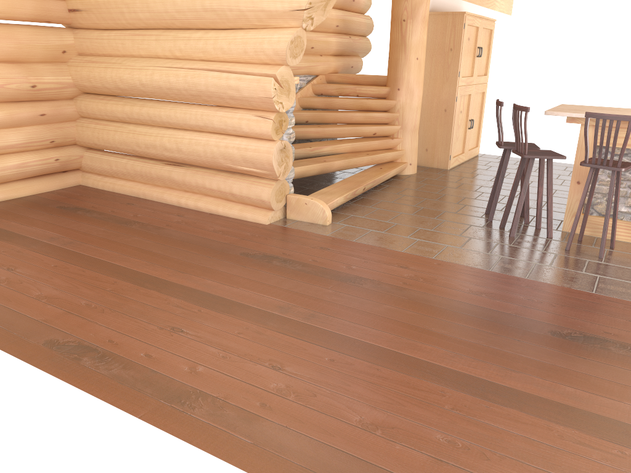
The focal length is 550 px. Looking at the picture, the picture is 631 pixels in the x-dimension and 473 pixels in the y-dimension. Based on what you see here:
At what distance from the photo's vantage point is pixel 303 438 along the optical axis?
2.61 metres

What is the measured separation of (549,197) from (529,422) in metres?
3.35

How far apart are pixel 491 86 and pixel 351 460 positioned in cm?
1172

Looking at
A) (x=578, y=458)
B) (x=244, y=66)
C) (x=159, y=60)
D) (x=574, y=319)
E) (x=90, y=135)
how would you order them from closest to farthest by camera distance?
(x=578, y=458)
(x=574, y=319)
(x=244, y=66)
(x=159, y=60)
(x=90, y=135)

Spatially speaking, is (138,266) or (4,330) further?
(138,266)

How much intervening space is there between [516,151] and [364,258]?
2.04 meters

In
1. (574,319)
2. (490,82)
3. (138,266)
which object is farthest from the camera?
(490,82)

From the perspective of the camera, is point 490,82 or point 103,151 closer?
point 103,151

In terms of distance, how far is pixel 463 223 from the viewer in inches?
240

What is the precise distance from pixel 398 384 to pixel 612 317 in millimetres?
1917

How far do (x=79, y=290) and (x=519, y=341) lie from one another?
318 centimetres

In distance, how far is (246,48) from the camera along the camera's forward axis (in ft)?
18.1

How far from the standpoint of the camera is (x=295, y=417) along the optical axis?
2.77 meters

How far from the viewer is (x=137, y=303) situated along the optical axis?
12.9 ft

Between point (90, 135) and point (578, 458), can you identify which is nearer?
point (578, 458)

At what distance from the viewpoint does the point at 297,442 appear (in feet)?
8.49

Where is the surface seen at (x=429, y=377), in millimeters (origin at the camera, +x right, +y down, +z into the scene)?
(657, 813, 3142)

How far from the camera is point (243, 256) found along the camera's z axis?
4.91 m

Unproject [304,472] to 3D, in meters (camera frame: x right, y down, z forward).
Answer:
(-0.05, 1.04, 2.40)

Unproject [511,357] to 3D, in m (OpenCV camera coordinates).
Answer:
(1.21, 0.75, 3.38)

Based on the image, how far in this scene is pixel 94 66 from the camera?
657 cm

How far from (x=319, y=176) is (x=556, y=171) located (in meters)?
4.04

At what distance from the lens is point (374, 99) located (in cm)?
822
